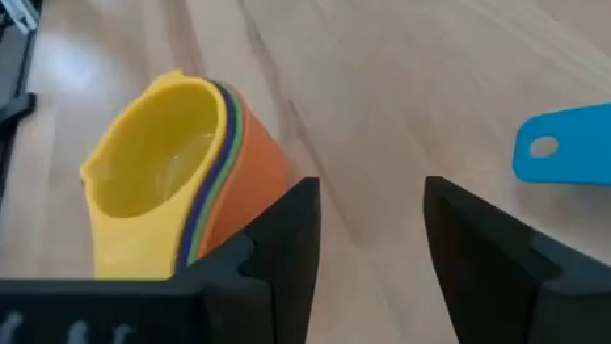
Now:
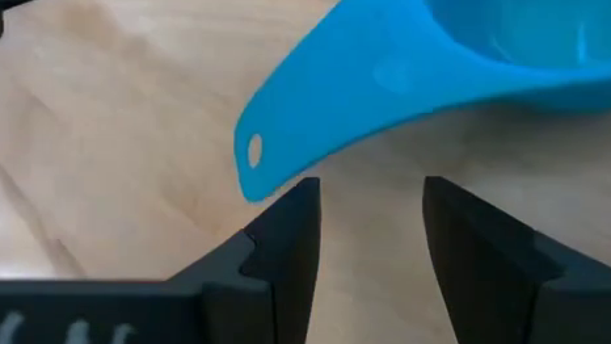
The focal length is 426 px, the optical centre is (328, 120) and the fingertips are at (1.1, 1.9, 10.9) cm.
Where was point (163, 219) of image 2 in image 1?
[400, 142]
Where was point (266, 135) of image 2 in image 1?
[565, 144]
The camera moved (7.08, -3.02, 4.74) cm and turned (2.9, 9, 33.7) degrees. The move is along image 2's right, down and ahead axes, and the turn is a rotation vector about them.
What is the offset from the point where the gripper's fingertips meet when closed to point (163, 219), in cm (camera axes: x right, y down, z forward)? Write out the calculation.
In image 1: (400, 142)
Lens distortion: small
With the camera's turn undone = (400, 142) rotated by (-2.9, -9, -33.7) degrees = (342, 138)
Parallax in x = 342 - 163 = 179 px
Pixels from centre = 342 - 328 = 14 px
Depth = (focal length * move right - pixels from centre * move ahead) / parallax = (426 * 7.08 - 14 * 4.74) / 179 = (3016.08 - 66.36) / 179 = 2949.72 / 179 = 16.5 cm
Right of the camera = (x - centre x) * depth / focal length = (163 - 328) * 16.5 / 426 = -6.4 cm
Down from the camera = (y - centre y) * depth / focal length = (219 - 120) * 16.5 / 426 = 3.8 cm
From the fingertips = (right, down, depth) - fingertips = (-6.4, 3.8, 16.5) - (1.1, 1.9, 10.9) = (-7.5, 1.9, 5.6) cm
Would the fingertips close on that exact spot? no
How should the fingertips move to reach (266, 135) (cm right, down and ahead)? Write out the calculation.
In image 1: (565, 144)
Lens distortion: small
With the camera's turn undone = (565, 144) rotated by (-2.9, -9, -33.7) degrees = (468, 54)
Parallax in x = 468 - 266 = 202 px
Pixels from centre = 468 - 328 = 140 px
Depth = (focal length * move right - pixels from centre * move ahead) / parallax = (426 * 7.08 - 140 * 4.74) / 202 = (3016.08 - 663.6) / 202 = 2352.48 / 202 = 11.6 cm
Right of the camera = (x - centre x) * depth / focal length = (266 - 328) * 11.6 / 426 = -1.7 cm
Down from the camera = (y - centre y) * depth / focal length = (135 - 120) * 11.6 / 426 = 0.4 cm
From the fingertips = (right, down, depth) - fingertips = (-1.7, 0.4, 11.6) - (1.1, 1.9, 10.9) = (-2.8, -1.5, 0.7) cm
Would the fingertips close on that exact spot? maybe
